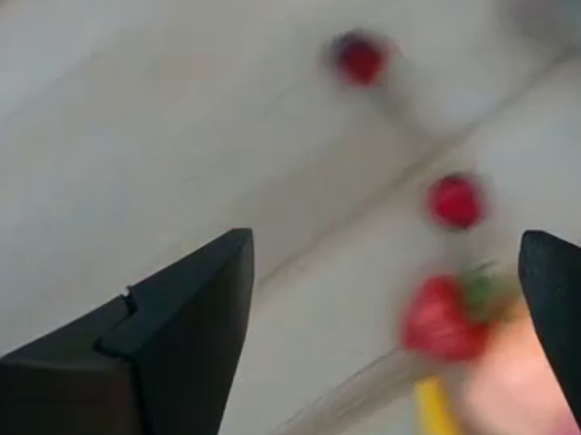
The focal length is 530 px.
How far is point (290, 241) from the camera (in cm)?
21.0
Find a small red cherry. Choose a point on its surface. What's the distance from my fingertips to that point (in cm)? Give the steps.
Where the fingertips would meet: at (389, 252), depth ≈ 11.0 cm
Small red cherry: at (453, 196), depth ≈ 19.3 cm
Forward = object depth − fingertip depth = 19.3 − 11.0 = 8.3 cm
Right of the fingertips ≈ 3.1 cm
Down from the fingertips ≈ -0.6 cm
Distance = √(forward² + right² + down²) = √(8.3² + 3.1² + (-0.6)²) = 8.9 cm
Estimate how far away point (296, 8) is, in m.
0.200
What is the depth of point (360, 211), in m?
0.210
